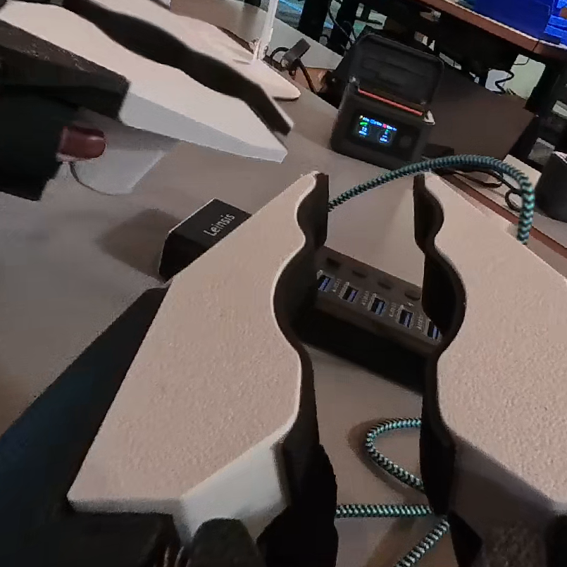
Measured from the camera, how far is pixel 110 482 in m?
0.073

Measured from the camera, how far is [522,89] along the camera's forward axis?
12.423 feet

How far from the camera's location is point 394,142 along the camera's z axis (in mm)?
442

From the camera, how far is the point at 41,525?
70 millimetres

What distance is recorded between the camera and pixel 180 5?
0.719 metres

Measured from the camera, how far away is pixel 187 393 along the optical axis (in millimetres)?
82

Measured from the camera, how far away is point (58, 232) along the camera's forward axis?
0.279m
